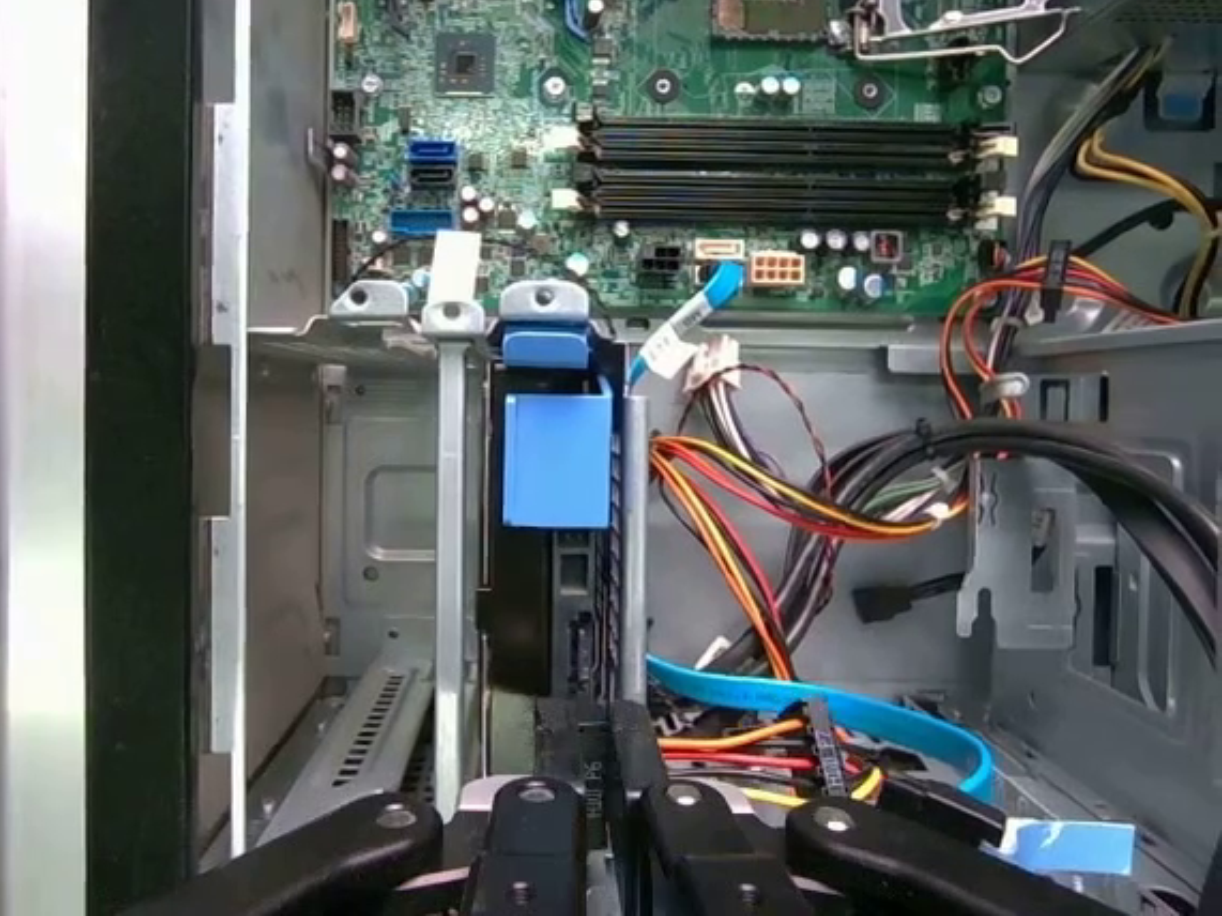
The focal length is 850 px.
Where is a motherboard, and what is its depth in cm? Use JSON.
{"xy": [611, 82], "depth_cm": 30.8}
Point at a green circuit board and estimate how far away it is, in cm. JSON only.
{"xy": [486, 7], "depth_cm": 30.8}
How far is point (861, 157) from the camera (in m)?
0.302
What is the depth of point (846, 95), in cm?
30.8
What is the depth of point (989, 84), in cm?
30.7
